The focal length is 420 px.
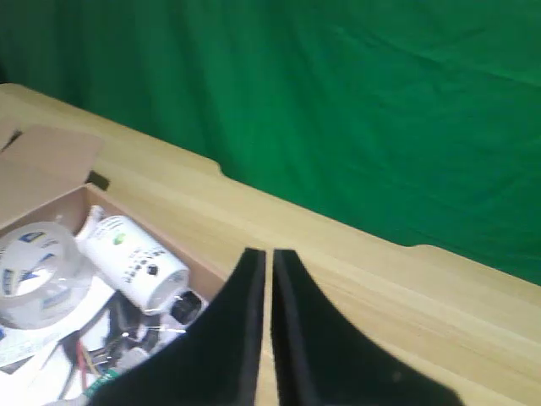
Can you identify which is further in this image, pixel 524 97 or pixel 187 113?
pixel 187 113

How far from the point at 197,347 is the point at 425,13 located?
25.62 inches

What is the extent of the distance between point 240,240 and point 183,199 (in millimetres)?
124

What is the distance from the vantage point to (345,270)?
56.8 cm

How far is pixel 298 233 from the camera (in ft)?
2.024

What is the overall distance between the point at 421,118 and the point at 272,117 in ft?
0.838

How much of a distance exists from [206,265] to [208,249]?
0.127m

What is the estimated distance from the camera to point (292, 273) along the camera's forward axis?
101 millimetres

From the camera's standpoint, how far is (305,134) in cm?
74.7

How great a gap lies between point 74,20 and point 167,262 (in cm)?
74.0

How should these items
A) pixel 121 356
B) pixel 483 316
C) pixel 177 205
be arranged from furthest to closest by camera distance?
pixel 177 205
pixel 483 316
pixel 121 356

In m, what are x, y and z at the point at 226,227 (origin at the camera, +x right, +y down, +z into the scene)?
(-0.063, 0.060, 0.609)

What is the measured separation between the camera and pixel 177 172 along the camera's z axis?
703 mm

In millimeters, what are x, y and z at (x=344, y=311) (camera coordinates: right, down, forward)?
(93, 154, 515)

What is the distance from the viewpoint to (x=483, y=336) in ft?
1.672

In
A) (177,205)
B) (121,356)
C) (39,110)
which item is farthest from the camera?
(39,110)

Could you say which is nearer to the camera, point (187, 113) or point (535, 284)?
point (535, 284)

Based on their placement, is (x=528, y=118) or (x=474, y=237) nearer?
(x=528, y=118)

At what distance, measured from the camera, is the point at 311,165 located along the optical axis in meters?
0.763

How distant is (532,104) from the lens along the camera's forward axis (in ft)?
1.917

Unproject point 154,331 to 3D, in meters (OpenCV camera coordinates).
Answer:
(-0.116, 0.147, 0.423)

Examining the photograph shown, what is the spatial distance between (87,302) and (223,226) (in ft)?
0.700

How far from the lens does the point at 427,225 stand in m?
0.713
